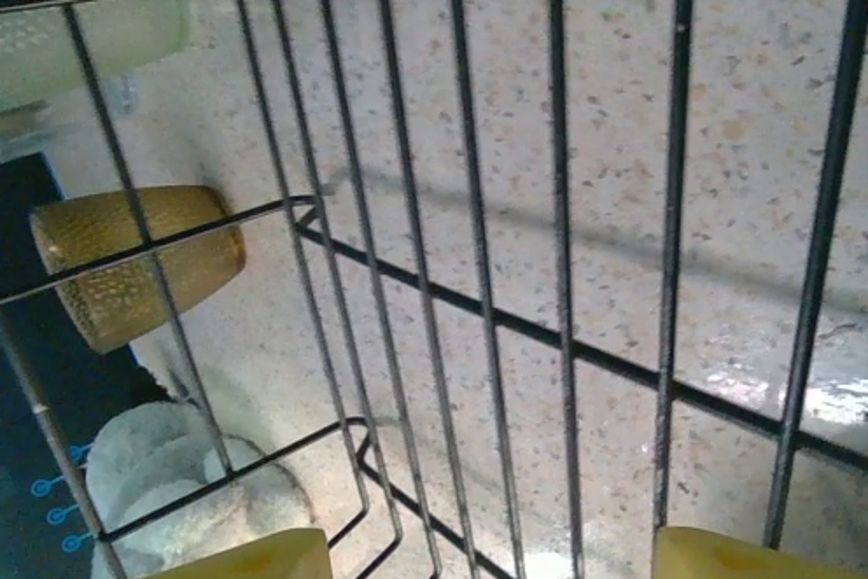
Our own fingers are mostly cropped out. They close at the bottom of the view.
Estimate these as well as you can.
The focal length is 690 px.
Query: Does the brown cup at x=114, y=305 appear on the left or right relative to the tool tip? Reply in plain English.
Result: With the gripper as reference, the brown cup at x=114, y=305 sits to the left.
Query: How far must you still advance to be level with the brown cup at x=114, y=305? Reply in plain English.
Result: To be level with the brown cup at x=114, y=305, the gripper must still advance 203 mm.
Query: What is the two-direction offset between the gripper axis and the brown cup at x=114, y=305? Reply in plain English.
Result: The alignment correction needed for the brown cup at x=114, y=305 in the gripper frame is 165 mm left and 61 mm down.
